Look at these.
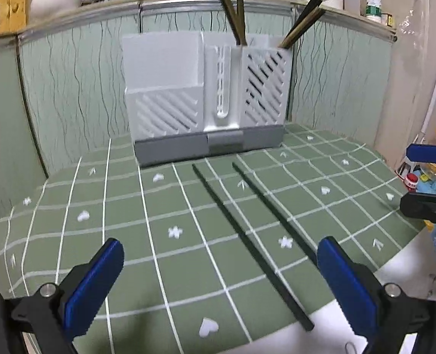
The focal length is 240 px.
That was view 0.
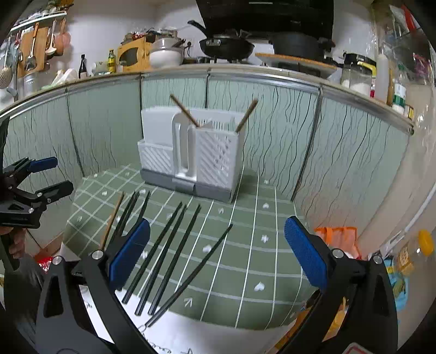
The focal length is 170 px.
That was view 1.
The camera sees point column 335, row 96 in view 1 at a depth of 41.2 cm.
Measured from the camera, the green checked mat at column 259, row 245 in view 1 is 27.8 cm away.
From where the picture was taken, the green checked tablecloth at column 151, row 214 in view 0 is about 24.3 cm away.
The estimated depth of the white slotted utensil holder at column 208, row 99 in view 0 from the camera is 31.1 cm.
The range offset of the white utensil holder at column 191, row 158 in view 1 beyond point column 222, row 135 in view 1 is 5.3 cm.
